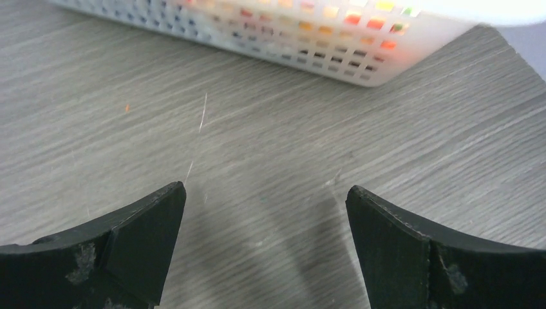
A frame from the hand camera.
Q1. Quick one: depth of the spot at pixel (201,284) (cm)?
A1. ~15.4 centimetres.

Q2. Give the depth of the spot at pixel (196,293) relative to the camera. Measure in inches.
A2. ~6.0 inches.

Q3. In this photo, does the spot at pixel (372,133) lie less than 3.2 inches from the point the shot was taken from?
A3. No.

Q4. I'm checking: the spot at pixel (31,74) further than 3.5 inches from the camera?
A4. Yes.

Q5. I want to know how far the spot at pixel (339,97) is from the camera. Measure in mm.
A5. ~198 millimetres.

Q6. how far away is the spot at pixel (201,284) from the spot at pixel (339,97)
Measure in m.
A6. ~0.150 metres.

